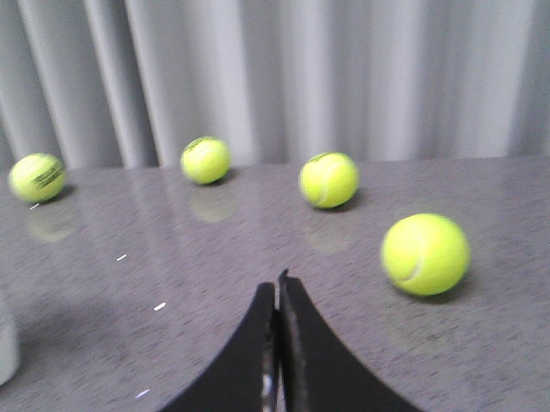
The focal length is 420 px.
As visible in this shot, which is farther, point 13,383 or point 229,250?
point 229,250

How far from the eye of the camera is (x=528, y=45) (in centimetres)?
53.7

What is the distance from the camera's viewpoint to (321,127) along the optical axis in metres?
0.64

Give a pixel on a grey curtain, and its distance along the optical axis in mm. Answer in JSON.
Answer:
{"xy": [326, 77], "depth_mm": 602}

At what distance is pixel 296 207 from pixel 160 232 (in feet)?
0.55

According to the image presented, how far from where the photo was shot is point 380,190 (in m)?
0.54

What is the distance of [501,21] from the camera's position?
1.766 ft

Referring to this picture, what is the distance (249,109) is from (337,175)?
0.735 ft

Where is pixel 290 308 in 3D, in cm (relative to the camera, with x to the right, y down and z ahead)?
(0.3, 2.5, 9.5)

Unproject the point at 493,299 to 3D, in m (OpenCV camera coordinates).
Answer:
(0.170, 0.082, 0.336)

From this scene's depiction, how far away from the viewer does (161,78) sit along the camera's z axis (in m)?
0.65

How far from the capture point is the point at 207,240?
0.47m

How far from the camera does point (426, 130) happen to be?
24.59 inches

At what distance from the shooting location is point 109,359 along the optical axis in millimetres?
322

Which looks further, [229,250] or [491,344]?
[229,250]

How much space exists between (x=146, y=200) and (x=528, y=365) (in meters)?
0.48

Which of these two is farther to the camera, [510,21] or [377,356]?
[510,21]

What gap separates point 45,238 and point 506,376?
0.50m
